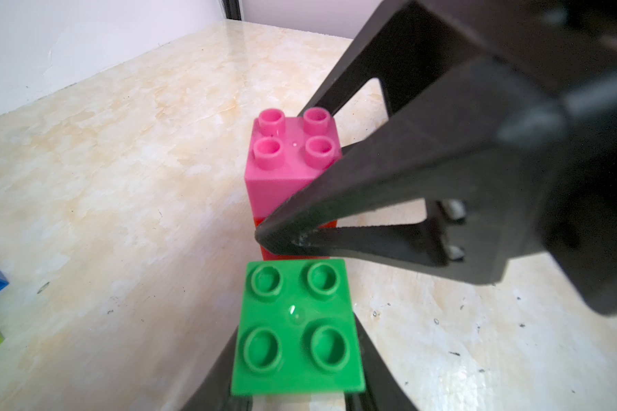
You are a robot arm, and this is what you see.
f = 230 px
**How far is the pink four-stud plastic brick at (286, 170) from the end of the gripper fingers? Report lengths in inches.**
Roughly 2.5 inches

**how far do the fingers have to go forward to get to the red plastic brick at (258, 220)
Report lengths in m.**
Roughly 0.011 meters

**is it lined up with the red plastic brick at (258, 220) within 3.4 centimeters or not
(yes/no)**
No

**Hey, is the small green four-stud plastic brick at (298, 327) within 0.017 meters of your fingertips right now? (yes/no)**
No

